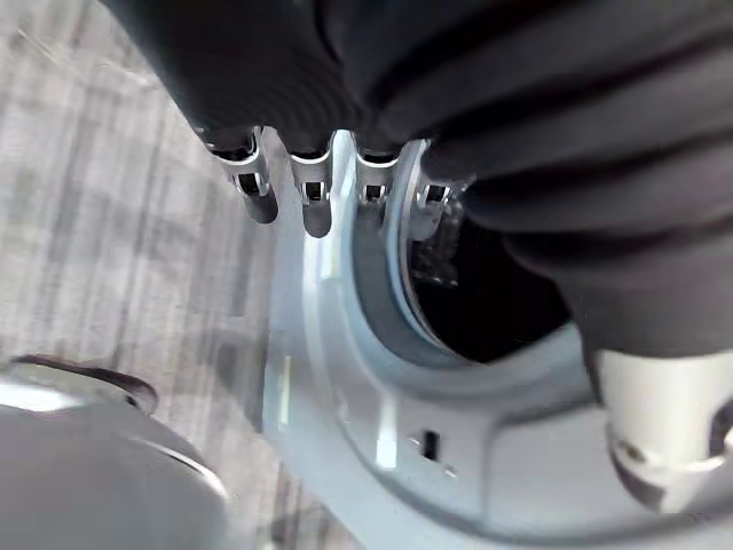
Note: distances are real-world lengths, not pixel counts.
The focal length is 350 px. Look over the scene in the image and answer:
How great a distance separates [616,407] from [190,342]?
570 mm

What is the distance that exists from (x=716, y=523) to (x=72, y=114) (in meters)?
0.753

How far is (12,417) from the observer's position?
134 millimetres

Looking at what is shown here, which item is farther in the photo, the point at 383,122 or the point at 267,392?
the point at 267,392

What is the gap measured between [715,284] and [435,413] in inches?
8.44

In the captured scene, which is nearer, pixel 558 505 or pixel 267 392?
pixel 558 505

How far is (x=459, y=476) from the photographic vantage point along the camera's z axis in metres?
0.226

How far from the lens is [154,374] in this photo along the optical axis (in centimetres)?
50.5

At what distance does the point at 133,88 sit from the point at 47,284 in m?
0.318

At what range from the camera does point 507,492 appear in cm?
19.9

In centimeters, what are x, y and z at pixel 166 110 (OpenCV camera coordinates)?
(-33.3, -27.8, 55.0)

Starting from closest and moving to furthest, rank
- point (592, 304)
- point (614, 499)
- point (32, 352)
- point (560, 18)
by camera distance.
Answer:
point (560, 18)
point (592, 304)
point (614, 499)
point (32, 352)

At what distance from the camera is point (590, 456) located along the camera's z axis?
0.544 feet

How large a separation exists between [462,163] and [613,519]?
180 mm

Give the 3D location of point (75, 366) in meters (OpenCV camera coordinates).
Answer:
(-0.408, 0.109, 0.468)

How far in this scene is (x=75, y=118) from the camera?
498 mm

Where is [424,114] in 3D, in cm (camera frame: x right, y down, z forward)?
(0.9, -3.1, 6.2)

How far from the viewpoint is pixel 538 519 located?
7.16 inches

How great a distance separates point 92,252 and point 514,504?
0.588 metres

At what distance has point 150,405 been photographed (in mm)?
499

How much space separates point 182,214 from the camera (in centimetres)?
54.3

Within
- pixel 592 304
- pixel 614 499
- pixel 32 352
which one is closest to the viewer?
pixel 592 304

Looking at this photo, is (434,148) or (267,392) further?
(267,392)
